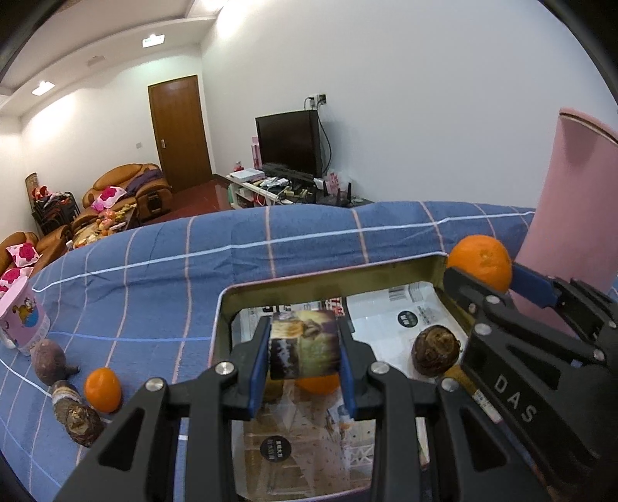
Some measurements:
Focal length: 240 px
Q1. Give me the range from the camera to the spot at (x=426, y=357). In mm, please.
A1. 138 millimetres.

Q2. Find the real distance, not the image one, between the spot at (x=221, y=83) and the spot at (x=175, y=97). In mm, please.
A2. roughly 1189 millimetres

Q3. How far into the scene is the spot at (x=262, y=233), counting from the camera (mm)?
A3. About 233 millimetres.

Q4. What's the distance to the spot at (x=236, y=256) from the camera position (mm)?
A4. It's about 225 millimetres away.

